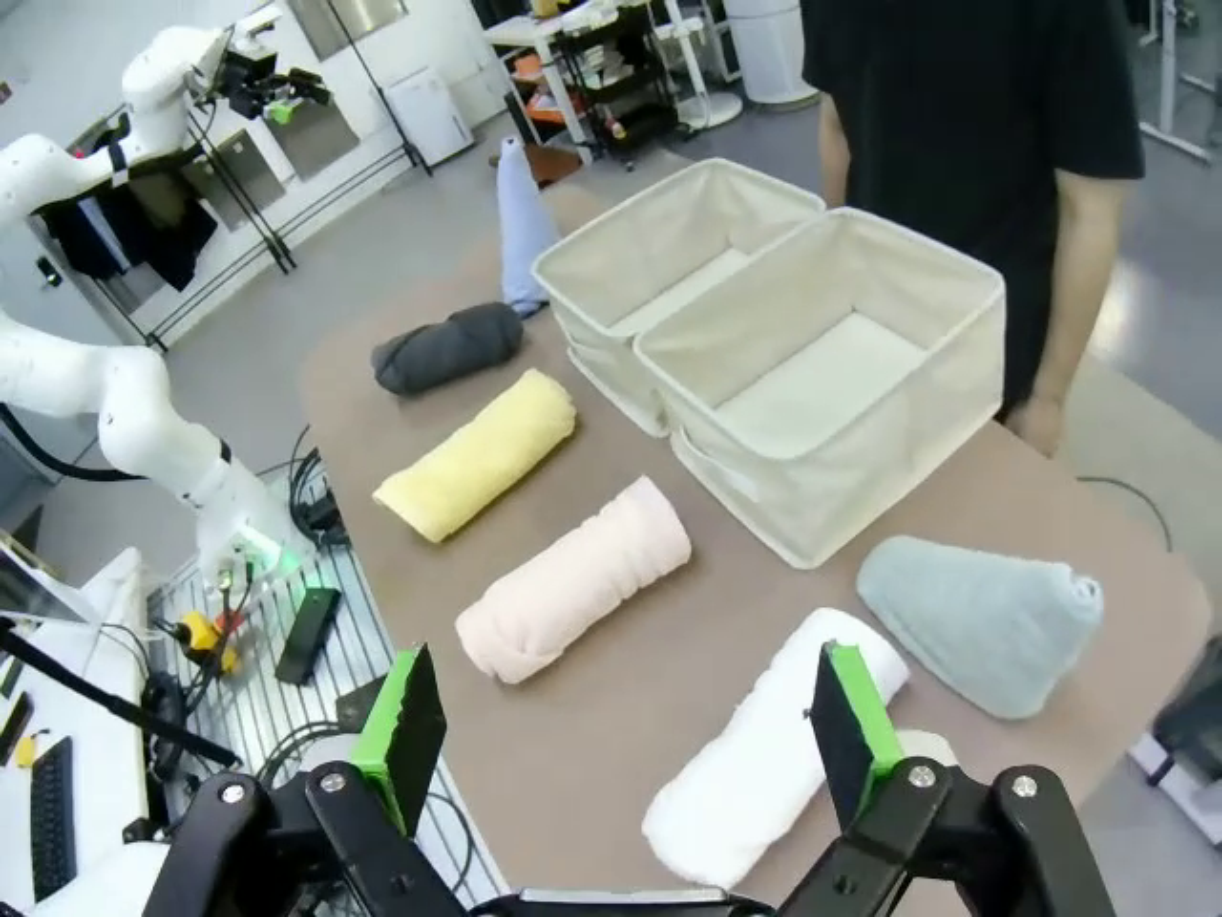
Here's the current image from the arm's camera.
Planning a pinch grasp on the pink roll at x=575, y=579: how wide is it?
(a) 7.7 cm
(b) 5.1 cm
Answer: a
What's the physical length of the yellow roll at x=480, y=453?
(a) 41.7 cm
(b) 21.8 cm
Answer: b
For a two-finger grasp, how wide is the yellow roll at x=480, y=453?
(a) 8.4 cm
(b) 4.1 cm
(c) 2.0 cm
(d) 1.0 cm
Answer: a
What would the pink roll at x=575, y=579 measure tip to tip?
(a) 43.0 cm
(b) 21.0 cm
Answer: b
How far into the scene is the pink roll at x=575, y=579, counting from the camera?
(a) 117.2 cm
(b) 243.3 cm
(c) 56.5 cm
(d) 505.2 cm
Answer: c
Which of the grey-blue cone and the dark grey roll at x=449, y=344 is at the front, depth-wise?
(a) the grey-blue cone
(b) the dark grey roll
Answer: a
